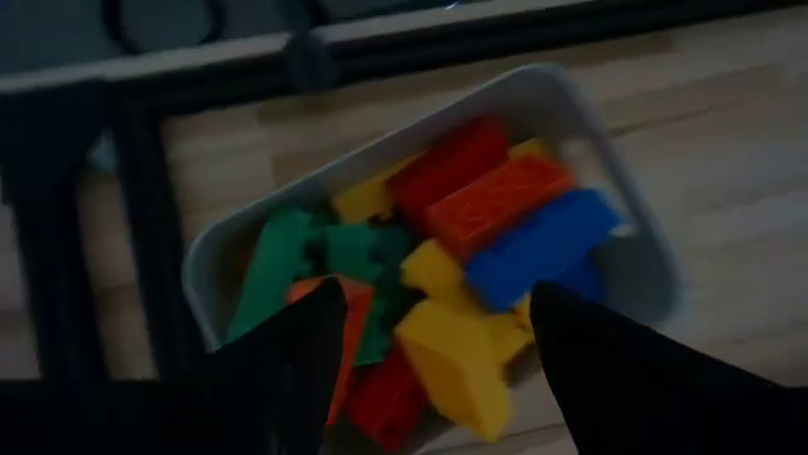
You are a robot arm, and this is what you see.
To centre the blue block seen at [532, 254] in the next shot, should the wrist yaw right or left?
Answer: right
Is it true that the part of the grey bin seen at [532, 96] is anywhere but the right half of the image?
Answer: no
